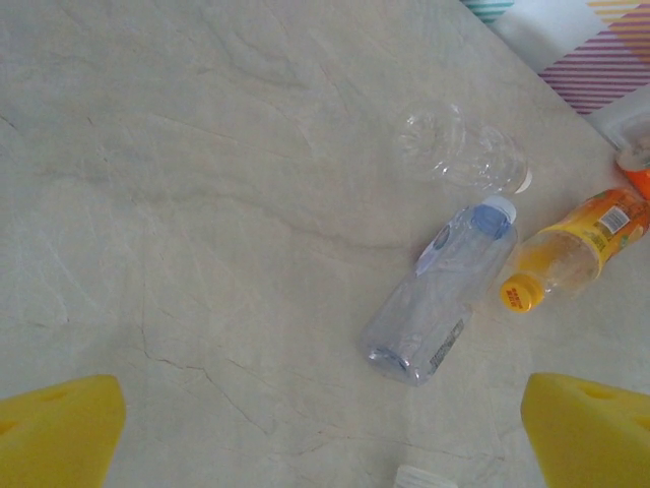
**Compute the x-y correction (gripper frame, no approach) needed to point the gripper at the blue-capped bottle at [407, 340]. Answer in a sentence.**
Move the gripper 0.06 metres to the right and 0.10 metres down.

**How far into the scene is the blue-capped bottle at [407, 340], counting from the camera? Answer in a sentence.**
Looking through the camera, the blue-capped bottle is about 0.26 metres away.

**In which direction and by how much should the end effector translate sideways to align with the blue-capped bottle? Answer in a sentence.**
The arm's lateral step to align the jaws with the blue-capped bottle is 0.06 metres to the right.

